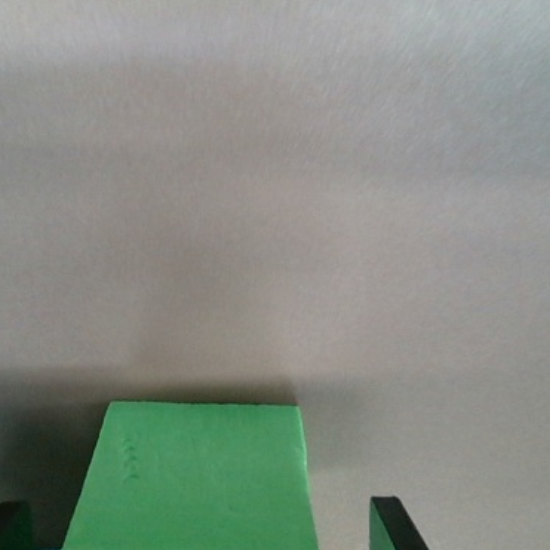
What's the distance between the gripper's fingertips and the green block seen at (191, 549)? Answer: about 4.1cm
